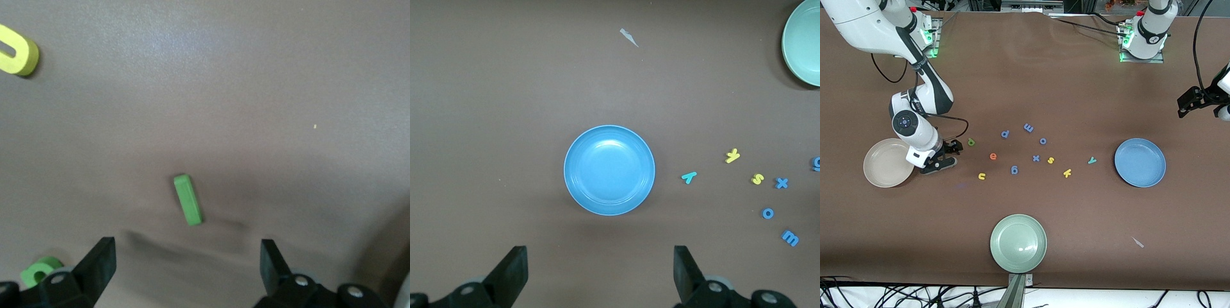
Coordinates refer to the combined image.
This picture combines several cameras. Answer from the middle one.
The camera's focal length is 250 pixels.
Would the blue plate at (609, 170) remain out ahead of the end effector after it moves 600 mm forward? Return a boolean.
false
